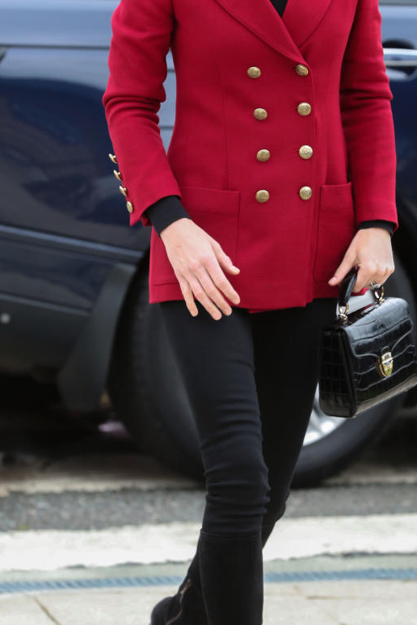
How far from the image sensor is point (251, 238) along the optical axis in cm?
584

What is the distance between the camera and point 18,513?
934cm

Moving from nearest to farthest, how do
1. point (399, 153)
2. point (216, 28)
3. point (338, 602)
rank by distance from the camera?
point (216, 28) → point (338, 602) → point (399, 153)

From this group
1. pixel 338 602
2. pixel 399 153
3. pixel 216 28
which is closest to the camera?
pixel 216 28

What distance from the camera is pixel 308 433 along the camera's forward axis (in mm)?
9889

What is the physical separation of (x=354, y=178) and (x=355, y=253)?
0.61 feet

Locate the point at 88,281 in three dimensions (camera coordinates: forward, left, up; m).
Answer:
(9.21, 0.31, 0.08)

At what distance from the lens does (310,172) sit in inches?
232

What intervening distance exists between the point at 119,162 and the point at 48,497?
3.87m

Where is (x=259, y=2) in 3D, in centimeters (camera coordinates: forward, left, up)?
(575, -8, 50)

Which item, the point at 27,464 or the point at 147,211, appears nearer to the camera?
the point at 147,211

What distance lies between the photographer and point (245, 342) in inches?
230

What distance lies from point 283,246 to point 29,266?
133 inches

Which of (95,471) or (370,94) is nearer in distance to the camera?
(370,94)

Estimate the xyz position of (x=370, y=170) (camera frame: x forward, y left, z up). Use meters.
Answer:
(6.10, -0.28, 0.24)

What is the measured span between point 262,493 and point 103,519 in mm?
3562

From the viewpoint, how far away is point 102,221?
9187 mm

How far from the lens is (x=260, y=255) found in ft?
19.1

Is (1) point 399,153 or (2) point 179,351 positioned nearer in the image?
(2) point 179,351

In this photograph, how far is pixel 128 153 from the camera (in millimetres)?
5810

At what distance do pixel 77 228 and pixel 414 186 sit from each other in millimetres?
914

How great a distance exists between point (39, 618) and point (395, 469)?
3173 mm

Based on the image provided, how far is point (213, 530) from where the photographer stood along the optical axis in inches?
226
